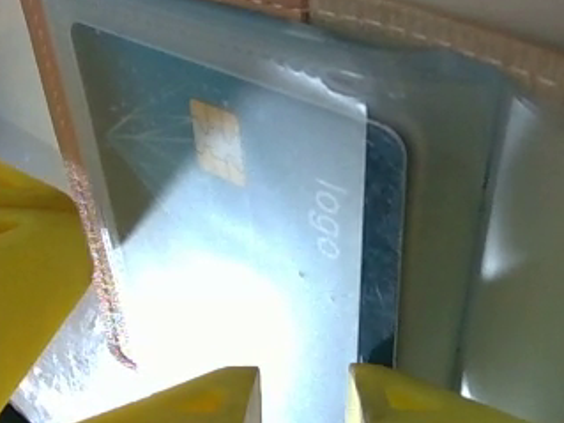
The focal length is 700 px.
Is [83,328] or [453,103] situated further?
[83,328]

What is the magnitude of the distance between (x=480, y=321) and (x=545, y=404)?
0.013 m

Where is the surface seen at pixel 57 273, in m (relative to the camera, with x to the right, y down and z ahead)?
(-0.039, 0.011, 0.124)

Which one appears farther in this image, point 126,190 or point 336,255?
point 126,190

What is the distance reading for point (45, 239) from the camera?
12.0 cm

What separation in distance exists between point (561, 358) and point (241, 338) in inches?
2.15

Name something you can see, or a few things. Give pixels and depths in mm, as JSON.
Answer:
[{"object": "blue credit card", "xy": [246, 204], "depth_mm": 97}]

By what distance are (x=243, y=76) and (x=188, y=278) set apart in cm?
4.5

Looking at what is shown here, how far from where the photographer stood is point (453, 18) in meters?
0.069

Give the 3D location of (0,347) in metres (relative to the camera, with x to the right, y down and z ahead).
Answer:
(-0.046, 0.022, 0.116)

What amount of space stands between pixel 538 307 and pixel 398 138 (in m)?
0.025

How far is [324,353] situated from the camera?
0.346ft

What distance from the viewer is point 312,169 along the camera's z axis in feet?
0.280

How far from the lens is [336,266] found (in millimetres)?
92

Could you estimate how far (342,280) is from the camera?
9.4cm

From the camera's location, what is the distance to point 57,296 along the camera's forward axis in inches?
4.94

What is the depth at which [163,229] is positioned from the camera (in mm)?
116
